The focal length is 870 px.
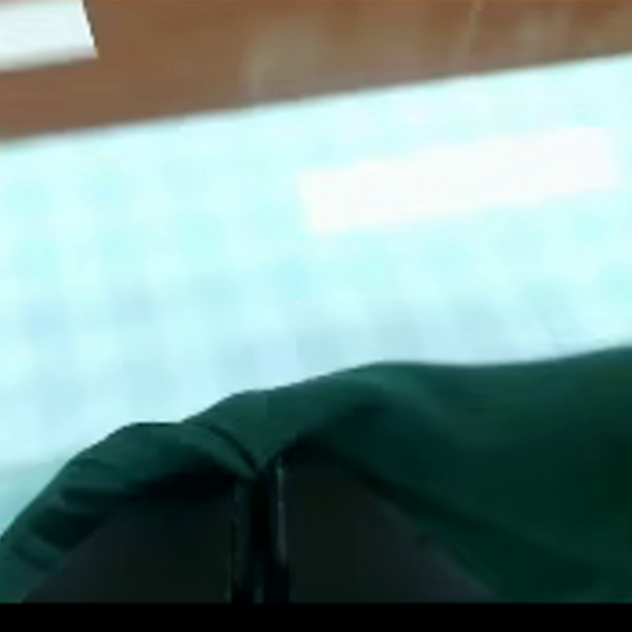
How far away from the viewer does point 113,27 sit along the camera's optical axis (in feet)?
3.213

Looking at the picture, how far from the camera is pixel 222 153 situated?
0.898m

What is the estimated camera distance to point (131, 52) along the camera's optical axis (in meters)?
0.962

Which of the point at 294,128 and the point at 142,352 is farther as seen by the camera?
the point at 294,128

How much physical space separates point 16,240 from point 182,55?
0.996ft

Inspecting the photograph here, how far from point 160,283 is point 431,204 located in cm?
29.0

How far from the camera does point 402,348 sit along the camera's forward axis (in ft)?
2.597

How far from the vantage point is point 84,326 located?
2.504ft

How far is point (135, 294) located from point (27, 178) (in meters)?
0.180

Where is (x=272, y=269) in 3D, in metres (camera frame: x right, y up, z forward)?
(-0.041, 0.045, 0.823)

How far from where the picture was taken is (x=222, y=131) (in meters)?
0.913

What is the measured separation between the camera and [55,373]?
734 mm

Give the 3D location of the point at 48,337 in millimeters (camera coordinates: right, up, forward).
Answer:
(-235, -19, 753)

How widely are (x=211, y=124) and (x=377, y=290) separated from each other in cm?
26.3

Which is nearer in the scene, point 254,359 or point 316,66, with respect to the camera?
point 254,359

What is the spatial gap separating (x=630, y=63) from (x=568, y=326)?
0.408m

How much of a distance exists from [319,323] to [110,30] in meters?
0.446

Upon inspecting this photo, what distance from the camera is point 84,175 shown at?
862 millimetres

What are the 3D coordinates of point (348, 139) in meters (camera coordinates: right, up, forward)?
(0.035, 0.190, 0.931)

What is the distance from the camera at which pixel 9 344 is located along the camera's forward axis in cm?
74.4

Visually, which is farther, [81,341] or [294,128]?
[294,128]
